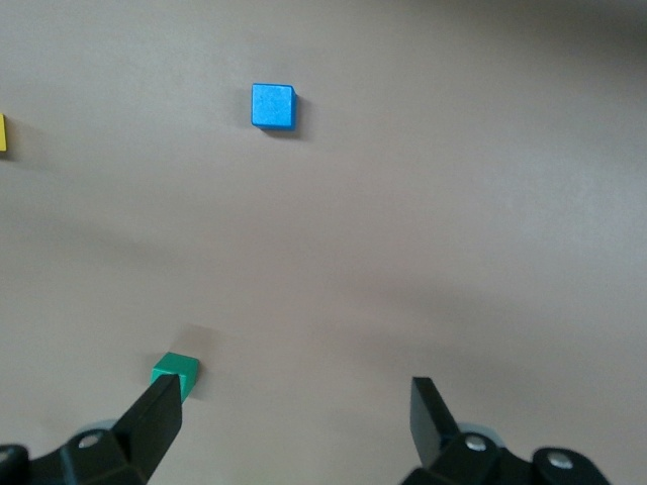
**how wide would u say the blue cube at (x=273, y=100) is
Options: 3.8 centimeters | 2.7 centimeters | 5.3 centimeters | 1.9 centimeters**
5.3 centimeters

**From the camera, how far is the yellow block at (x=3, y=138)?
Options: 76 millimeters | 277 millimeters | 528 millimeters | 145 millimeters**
528 millimeters

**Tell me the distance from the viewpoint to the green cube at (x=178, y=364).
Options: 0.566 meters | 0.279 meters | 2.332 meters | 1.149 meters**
0.566 meters

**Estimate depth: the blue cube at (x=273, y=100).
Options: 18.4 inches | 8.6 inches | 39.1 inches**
18.4 inches

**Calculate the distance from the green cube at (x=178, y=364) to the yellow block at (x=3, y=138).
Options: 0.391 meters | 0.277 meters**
0.391 meters

